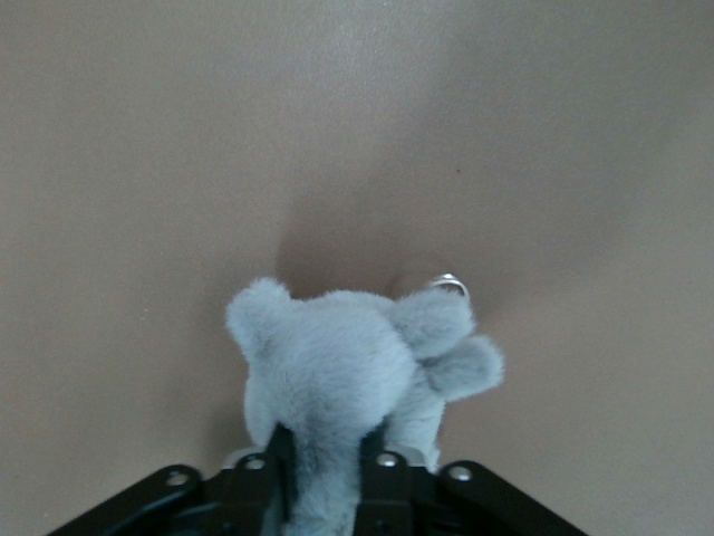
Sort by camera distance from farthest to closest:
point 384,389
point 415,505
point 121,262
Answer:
point 121,262 → point 384,389 → point 415,505

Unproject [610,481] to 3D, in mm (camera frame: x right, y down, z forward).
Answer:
(125, 105, 212)

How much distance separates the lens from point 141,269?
0.188 meters

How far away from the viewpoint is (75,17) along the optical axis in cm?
16.5

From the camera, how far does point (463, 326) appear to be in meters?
0.139

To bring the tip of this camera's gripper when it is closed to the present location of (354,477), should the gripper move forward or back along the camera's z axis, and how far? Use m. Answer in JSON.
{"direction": "back", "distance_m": 0.036}

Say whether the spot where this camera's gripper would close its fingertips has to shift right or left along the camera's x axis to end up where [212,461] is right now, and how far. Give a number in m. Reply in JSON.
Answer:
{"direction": "left", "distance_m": 0.061}

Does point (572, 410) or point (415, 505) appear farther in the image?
point (572, 410)

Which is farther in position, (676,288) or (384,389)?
(676,288)

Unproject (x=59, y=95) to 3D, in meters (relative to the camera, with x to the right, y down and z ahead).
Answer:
(-0.121, -0.070, 0.172)

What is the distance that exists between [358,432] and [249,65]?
0.142 meters

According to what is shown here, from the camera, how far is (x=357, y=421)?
0.128 meters

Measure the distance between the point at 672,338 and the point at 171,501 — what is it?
0.210 metres

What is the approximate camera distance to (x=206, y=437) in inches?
8.15

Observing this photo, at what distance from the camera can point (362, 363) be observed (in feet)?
0.427

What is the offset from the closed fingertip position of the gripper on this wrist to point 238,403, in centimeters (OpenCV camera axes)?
(-4.6, 0.3, 3.7)

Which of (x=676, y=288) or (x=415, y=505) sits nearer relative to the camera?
(x=415, y=505)

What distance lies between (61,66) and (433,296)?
17.0cm

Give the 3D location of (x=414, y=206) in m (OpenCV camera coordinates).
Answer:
(0.023, -0.027, 0.181)

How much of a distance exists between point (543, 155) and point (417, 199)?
5.4 centimetres

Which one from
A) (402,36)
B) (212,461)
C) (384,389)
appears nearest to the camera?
(384,389)

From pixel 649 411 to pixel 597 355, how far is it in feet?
0.134

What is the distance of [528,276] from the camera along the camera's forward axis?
0.617 feet

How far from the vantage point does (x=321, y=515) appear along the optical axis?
130mm

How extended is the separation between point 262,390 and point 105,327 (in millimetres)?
102

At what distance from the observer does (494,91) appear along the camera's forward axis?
0.559 ft

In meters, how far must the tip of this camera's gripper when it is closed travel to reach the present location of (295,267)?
0.067
